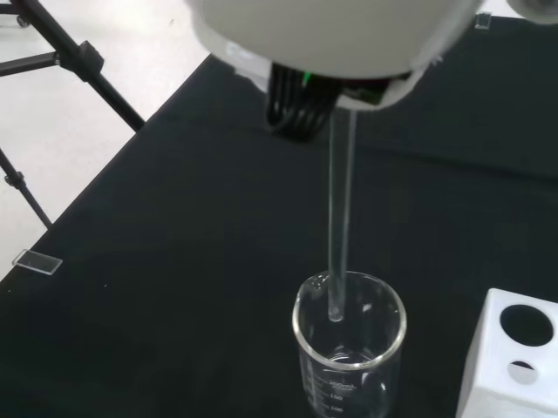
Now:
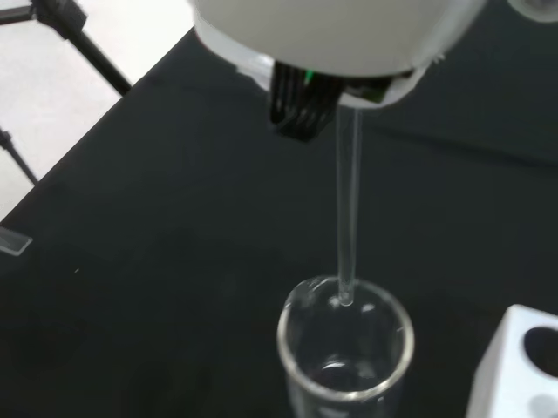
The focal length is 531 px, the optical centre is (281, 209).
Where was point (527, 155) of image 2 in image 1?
[505, 168]
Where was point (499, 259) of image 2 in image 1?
[484, 259]
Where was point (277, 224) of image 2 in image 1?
[284, 237]
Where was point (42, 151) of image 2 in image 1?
[49, 192]
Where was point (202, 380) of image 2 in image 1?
[223, 375]
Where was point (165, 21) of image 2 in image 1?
[164, 65]
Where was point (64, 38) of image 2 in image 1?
[83, 81]
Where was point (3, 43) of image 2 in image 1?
[8, 91]
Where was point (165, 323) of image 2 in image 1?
[187, 327]
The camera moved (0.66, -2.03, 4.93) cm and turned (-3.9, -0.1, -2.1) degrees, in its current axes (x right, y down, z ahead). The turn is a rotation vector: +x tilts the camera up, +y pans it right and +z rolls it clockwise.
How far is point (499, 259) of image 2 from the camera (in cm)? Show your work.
Match in image 1: (484, 259)
Lens distortion: small
With the camera's turn undone = (484, 259) rotated by (3.9, 0.1, 2.1) degrees = (483, 230)
Shift in y = 230 − 259 = -29 px
Pixels from centre = 230 − 209 = 21 px
Depth = (focal length × move down − pixels from centre × move ahead) ÷ shift = (531 × (-2.03) − 21 × 4.93) ÷ (-29) = (-1077.93 − 103.53) ÷ (-29) = -1181.46 ÷ (-29) = 40.7 cm
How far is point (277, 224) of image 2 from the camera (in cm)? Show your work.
Match in image 1: (284, 237)
Lens distortion: small
With the camera's turn undone = (284, 237) rotated by (3.9, 0.1, 2.1) degrees = (285, 201)
Shift in y = 201 − 224 = -23 px
Pixels from centre = 201 − 209 = -8 px
Depth = (focal length × move down − pixels from centre × move ahead) ÷ shift = (531 × (-2.03) − (-8) × 4.93) ÷ (-23) = (-1077.93 − (-39.44)) ÷ (-23) = -1038.49 ÷ (-23) = 45.2 cm
